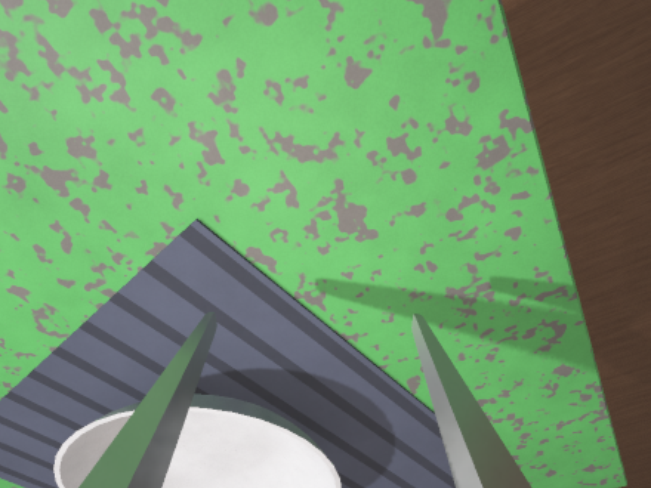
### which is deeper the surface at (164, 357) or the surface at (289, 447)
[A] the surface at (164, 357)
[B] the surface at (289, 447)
[B] the surface at (289, 447)

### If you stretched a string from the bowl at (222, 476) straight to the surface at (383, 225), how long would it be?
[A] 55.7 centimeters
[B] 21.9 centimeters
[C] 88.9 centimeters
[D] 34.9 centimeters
[B] 21.9 centimeters

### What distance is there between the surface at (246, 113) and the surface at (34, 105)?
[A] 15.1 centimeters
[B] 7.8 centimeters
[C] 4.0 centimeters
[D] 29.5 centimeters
[B] 7.8 centimeters

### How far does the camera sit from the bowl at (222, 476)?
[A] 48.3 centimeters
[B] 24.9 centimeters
[B] 24.9 centimeters

